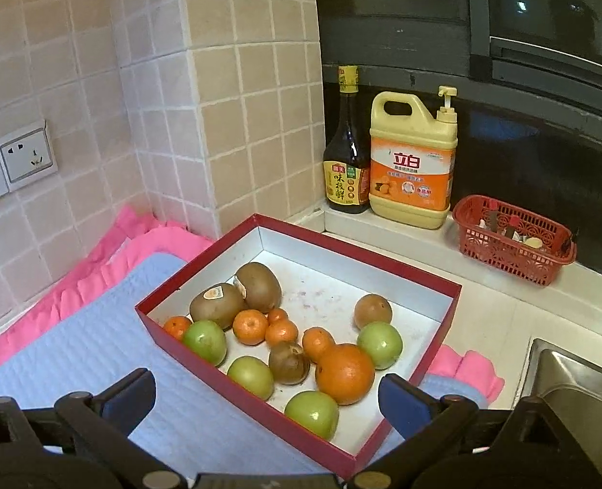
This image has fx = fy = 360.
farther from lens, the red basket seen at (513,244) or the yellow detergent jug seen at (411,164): The yellow detergent jug
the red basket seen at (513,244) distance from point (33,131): 722 mm
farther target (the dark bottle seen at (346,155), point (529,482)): The dark bottle seen at (346,155)
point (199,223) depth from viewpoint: 541 mm
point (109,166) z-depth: 533 mm
